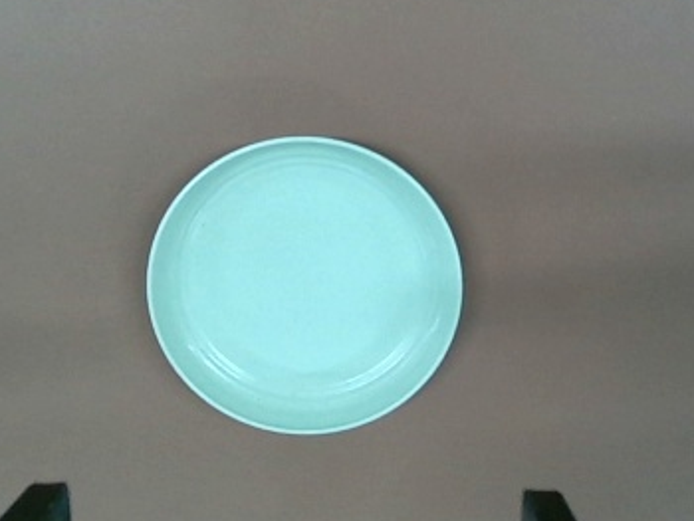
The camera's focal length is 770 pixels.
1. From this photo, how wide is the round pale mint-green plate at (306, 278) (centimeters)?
19.8 cm
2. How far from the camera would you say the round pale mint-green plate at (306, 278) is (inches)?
19.8 in
